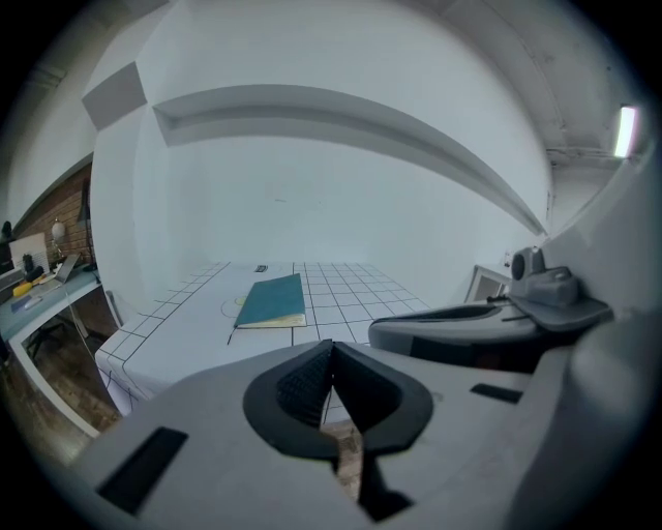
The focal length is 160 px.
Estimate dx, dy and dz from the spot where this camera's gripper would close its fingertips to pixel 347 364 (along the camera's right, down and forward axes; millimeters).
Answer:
(1, 7, -26)

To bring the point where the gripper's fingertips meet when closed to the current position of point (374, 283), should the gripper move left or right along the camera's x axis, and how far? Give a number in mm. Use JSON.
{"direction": "right", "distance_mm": 155}

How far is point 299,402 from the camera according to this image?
6.0cm

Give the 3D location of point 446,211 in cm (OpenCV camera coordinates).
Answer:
(75.6, -34.8, 86.5)

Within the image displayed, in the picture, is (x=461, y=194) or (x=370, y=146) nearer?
(x=370, y=146)

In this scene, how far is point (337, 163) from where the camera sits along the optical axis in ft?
2.120

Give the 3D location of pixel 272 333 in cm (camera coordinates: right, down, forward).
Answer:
(-11.4, 13.5, 27.9)

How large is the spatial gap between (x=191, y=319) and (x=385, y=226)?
0.858 meters

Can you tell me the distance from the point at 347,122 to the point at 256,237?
0.697 metres

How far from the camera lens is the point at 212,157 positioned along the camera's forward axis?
0.509 meters

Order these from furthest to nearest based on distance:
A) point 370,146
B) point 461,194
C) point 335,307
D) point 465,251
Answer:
point 465,251 → point 461,194 → point 370,146 → point 335,307

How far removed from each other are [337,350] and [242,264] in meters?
0.689

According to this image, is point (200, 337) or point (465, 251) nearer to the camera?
point (200, 337)

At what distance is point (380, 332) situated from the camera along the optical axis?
0.101 meters

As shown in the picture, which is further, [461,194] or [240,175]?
[461,194]

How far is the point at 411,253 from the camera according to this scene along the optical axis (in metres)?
0.885

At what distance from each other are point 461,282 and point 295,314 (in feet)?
4.762

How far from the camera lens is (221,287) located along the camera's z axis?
428 millimetres

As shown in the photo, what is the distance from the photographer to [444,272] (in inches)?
40.03

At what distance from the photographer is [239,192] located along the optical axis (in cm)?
58.7

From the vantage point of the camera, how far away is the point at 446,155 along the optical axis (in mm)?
750

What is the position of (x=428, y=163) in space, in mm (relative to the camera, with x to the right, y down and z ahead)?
(575, -600, 740)

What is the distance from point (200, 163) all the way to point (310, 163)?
0.507m

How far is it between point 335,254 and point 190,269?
0.735m

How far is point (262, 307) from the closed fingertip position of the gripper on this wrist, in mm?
274

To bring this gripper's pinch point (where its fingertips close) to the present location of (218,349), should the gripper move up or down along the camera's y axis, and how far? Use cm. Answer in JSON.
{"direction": "down", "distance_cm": 9.4}

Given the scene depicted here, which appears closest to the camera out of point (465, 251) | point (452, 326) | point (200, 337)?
point (452, 326)
